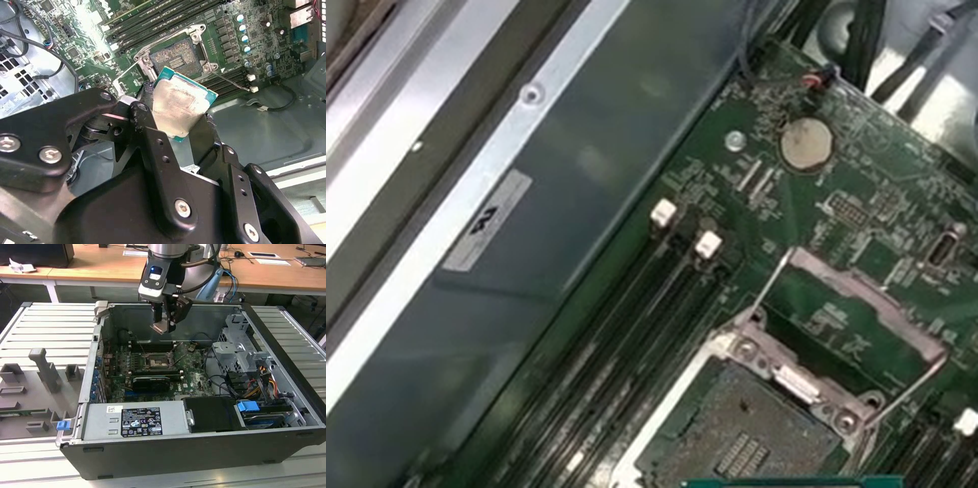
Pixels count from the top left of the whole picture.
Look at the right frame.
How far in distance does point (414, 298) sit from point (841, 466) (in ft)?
0.606

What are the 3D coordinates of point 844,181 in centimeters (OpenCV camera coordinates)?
(7.5, -2.4, 30.3)

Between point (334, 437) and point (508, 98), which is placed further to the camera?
point (334, 437)

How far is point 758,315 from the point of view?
0.301 metres

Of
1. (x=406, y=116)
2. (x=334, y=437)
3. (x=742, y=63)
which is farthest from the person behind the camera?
(x=406, y=116)

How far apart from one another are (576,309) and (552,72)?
0.158m

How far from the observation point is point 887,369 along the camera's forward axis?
0.293 m

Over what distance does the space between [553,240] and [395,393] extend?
0.219 feet

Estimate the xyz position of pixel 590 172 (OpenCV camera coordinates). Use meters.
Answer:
(-0.018, -0.022, 0.248)

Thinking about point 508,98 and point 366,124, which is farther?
point 366,124

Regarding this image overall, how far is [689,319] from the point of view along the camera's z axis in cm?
30.2

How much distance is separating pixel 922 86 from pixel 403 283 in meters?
0.232

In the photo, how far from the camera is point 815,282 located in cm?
30.1

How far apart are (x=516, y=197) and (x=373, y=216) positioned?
48 millimetres

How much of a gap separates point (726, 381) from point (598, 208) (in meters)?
0.082

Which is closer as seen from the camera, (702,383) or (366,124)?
(702,383)

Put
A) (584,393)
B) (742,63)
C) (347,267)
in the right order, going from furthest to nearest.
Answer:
1. (584,393)
2. (742,63)
3. (347,267)

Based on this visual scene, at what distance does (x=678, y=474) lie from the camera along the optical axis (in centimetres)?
29.8

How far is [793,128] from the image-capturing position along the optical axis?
0.302 meters

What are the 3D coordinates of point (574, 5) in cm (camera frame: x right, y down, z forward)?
(-1.6, -4.9, 16.8)

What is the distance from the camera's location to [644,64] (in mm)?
221

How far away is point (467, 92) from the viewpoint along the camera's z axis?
168 mm

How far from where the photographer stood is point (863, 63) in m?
0.317
